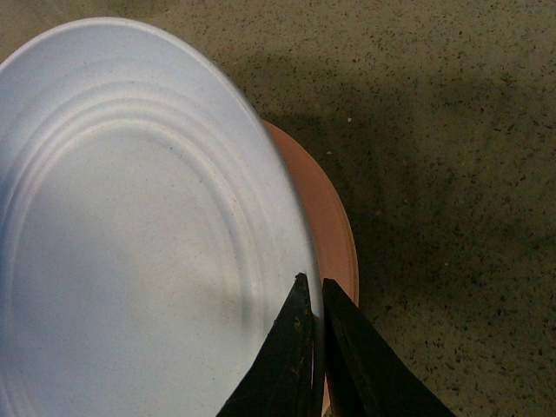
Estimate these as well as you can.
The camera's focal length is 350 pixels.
<question>Find the difference in distance from the camera, the point at [466, 369] versus the point at [358, 363]. (Unit: m) Number only.</question>
<answer>0.091</answer>
<question>The point at [310, 107] is how far from the camera? (Unit: m) Number only.</question>
<answer>0.228</answer>
<question>distance from camera to the point at [382, 221]? (Unit: m) Number only.</question>
<answer>0.190</answer>
<question>Which one is farther, camera-wise: the point at [425, 175] or the point at [542, 351]?</question>
<answer>point at [425, 175]</answer>
<question>Camera-to-point at [92, 161] range? (Unit: m) Number only.</question>
<answer>0.153</answer>
<question>Kindly provide the distance between the point at [382, 221] and the point at [425, 175]. (Unit: m) Number only.</question>
<answer>0.035</answer>
